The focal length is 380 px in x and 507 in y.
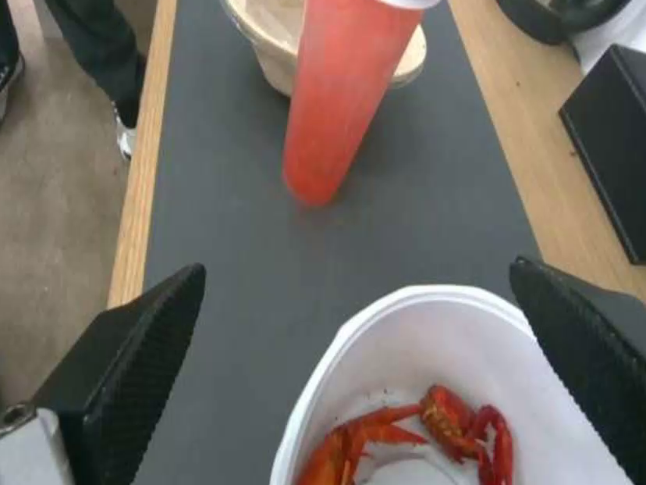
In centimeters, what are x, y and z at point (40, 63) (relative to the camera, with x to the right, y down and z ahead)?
(-94.3, -44.9, 125.3)

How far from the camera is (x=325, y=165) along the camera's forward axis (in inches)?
12.36

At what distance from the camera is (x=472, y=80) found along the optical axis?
525mm

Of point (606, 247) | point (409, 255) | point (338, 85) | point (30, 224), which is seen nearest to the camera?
point (338, 85)

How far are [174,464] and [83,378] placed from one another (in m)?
0.19

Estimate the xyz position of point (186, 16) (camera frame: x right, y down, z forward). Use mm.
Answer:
(-147, -183, 405)

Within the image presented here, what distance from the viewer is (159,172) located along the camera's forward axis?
1.048 ft

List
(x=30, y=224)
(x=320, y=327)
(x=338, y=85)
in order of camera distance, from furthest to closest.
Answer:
(x=30, y=224) → (x=320, y=327) → (x=338, y=85)

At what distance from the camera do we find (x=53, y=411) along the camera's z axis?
0.07 m

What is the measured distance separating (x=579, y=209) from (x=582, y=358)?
474 mm

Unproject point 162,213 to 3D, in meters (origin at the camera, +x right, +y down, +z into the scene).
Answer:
(-0.130, -0.018, 0.306)

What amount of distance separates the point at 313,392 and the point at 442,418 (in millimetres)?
130

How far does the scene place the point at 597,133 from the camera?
1.648ft

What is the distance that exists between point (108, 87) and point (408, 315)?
1174 mm

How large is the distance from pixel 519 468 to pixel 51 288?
114.0cm

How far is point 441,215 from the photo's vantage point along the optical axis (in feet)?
1.31

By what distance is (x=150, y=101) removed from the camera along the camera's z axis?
1.139 ft

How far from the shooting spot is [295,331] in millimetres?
300

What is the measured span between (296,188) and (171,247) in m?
0.11

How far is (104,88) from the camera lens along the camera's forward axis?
3.649 ft

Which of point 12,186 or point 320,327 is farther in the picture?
point 12,186

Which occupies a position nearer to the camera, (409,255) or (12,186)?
(409,255)

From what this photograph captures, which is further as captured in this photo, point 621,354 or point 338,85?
point 338,85
